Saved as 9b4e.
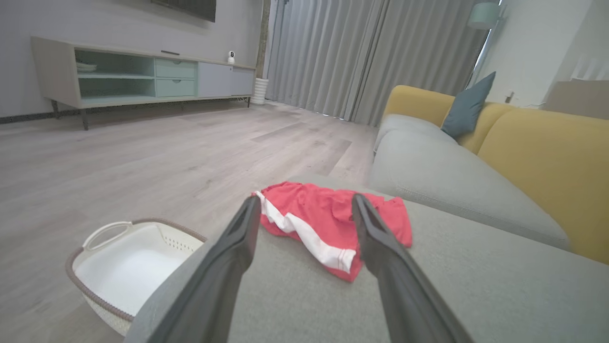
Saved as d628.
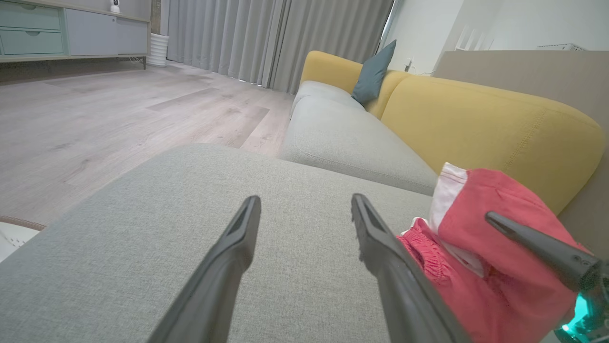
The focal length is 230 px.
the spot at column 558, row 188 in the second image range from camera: 0.7m
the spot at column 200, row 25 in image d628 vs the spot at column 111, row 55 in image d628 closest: The spot at column 111, row 55 in image d628
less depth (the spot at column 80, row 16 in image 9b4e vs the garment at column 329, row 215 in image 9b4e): The garment at column 329, row 215 in image 9b4e
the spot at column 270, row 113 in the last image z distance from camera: 2.3m
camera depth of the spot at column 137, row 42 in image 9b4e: 1.9m
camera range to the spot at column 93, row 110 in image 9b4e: 1.8m
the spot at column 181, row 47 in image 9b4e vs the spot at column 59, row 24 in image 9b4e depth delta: 0.9m
